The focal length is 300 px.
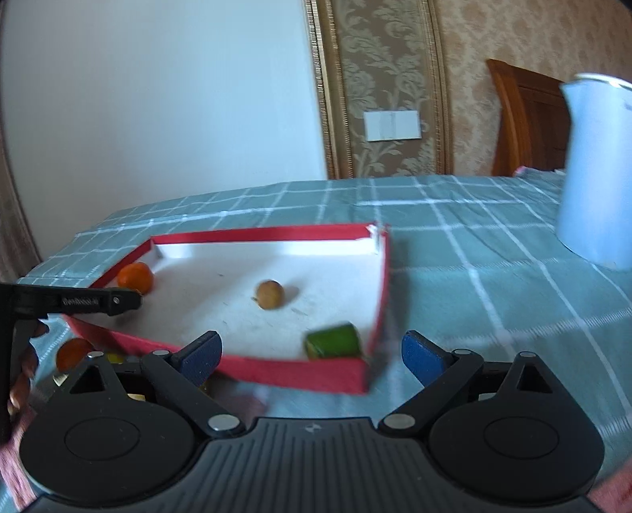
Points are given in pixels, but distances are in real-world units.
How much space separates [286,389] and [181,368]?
0.111 metres

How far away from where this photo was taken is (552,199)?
1.409 ft

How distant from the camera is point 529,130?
775mm

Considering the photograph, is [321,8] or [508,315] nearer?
[508,315]

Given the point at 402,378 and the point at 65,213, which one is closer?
the point at 402,378

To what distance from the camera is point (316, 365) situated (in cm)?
15.9

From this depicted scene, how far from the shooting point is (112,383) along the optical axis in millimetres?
62

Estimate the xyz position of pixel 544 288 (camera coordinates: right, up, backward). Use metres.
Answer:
(0.225, -0.030, -0.230)

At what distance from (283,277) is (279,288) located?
0.160 feet

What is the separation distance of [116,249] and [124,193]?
20.73 inches

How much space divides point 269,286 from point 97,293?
14.6cm

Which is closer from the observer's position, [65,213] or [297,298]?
[297,298]

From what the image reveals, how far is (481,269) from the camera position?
27.6 centimetres

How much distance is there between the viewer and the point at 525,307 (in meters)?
0.214

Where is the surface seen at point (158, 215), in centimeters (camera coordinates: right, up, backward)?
(-35.4, 9.4, -60.4)

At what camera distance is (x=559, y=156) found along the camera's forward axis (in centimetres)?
82.7

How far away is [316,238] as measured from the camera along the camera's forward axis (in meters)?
0.331
